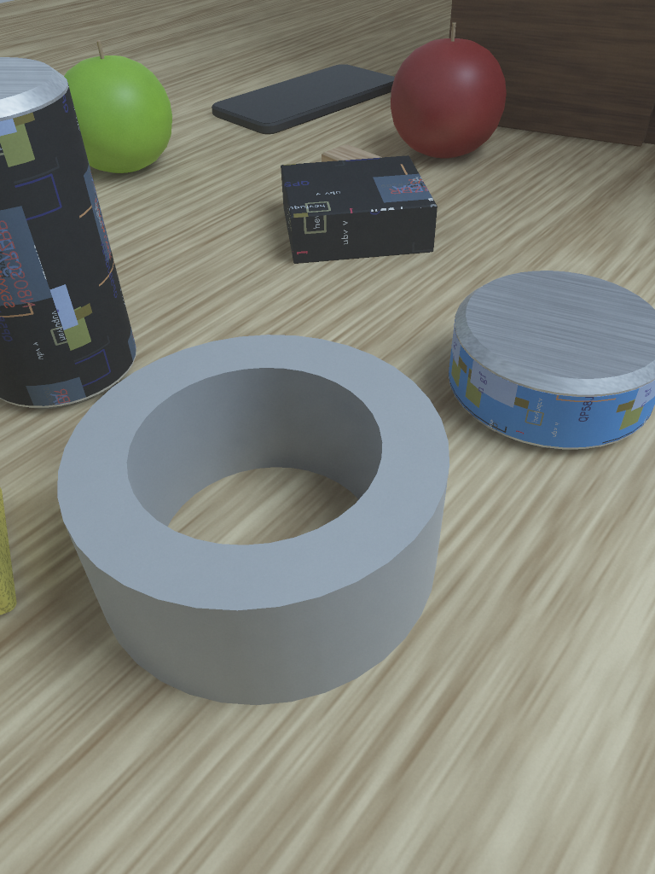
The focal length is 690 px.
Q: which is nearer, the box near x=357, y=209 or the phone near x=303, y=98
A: box
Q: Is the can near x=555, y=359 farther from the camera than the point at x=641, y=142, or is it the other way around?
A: point at x=641, y=142
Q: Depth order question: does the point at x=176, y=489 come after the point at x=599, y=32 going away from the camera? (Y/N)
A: N
